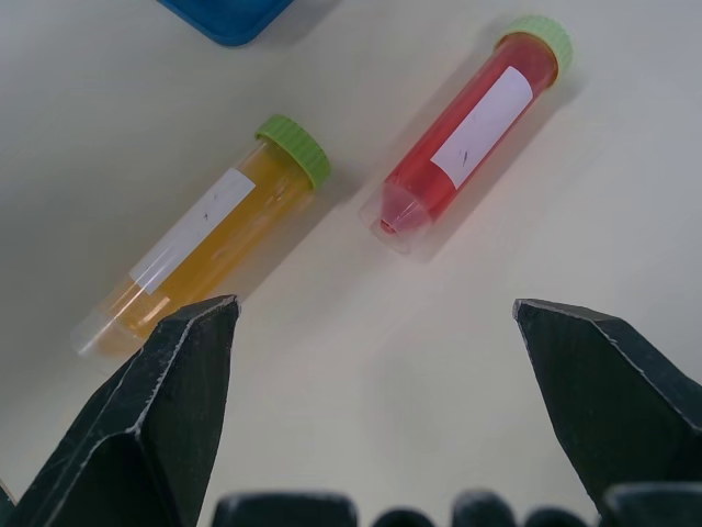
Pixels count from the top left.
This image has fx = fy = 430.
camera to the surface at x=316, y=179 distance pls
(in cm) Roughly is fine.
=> 19
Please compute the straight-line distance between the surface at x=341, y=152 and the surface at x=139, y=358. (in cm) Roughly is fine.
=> 16
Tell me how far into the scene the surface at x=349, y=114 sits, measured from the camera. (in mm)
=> 208
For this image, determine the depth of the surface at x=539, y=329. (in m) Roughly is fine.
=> 0.09
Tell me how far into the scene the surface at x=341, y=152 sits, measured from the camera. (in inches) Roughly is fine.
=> 8
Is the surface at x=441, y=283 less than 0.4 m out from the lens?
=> yes
